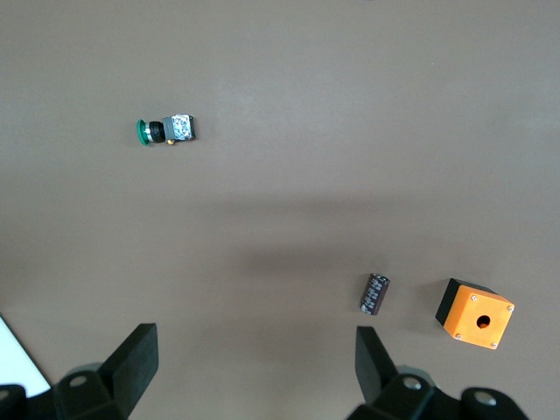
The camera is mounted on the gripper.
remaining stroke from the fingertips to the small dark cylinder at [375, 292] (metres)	0.362
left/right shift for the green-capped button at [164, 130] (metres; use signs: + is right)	-0.161
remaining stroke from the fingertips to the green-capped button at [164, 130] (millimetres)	355
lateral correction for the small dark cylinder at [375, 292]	right
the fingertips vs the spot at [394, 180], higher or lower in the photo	lower
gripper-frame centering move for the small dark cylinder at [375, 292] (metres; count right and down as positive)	0.163, 0.112
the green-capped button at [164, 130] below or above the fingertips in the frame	above
